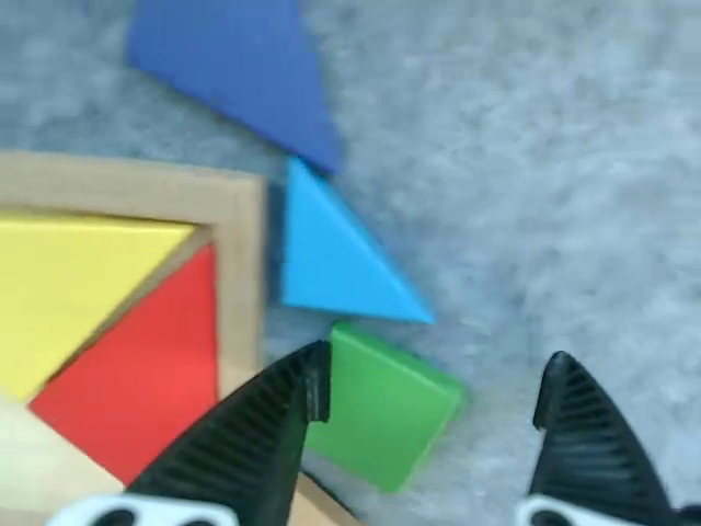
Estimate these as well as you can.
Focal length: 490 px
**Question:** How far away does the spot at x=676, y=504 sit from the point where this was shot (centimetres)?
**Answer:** 13.3

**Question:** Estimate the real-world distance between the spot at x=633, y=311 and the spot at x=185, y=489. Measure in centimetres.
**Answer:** 9.5

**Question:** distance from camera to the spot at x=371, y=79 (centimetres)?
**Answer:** 9.0

